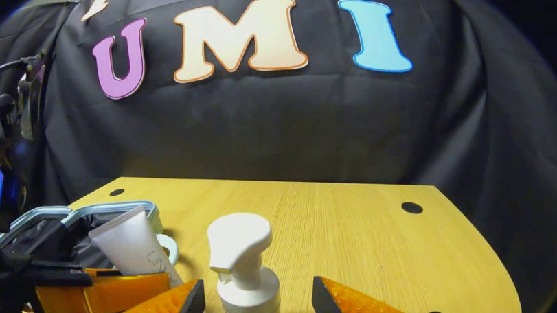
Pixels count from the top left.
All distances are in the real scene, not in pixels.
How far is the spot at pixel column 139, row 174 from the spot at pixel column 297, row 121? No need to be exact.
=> 577 mm
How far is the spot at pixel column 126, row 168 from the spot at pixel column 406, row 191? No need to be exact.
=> 920 mm
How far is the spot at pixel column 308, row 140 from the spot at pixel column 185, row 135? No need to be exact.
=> 356 mm
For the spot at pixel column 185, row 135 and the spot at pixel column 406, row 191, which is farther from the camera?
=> the spot at pixel column 185, row 135
